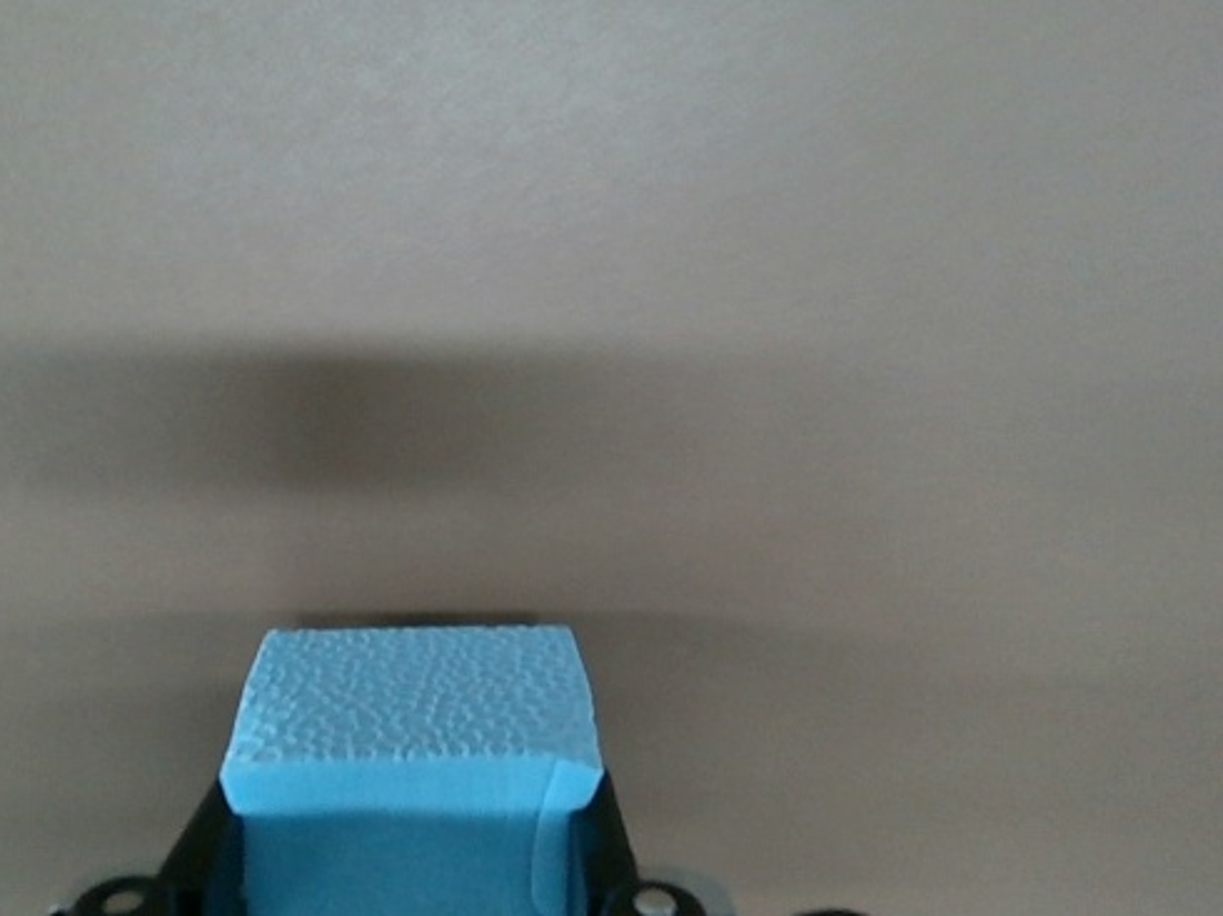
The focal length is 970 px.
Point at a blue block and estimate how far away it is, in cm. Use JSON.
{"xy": [408, 769], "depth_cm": 14.1}
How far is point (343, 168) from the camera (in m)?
0.184
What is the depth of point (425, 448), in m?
0.199
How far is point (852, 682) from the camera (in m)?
0.217
